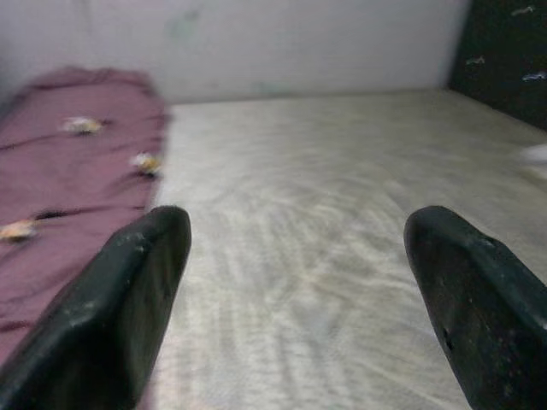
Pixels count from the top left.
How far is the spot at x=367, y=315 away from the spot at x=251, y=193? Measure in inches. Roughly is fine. 15
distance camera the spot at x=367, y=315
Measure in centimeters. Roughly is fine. 53
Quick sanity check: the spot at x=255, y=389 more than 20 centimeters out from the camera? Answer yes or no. Yes
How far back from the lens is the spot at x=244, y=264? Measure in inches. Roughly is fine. 24
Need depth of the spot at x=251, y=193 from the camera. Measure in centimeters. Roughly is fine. 80
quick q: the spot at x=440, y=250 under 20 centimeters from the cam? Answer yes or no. Yes
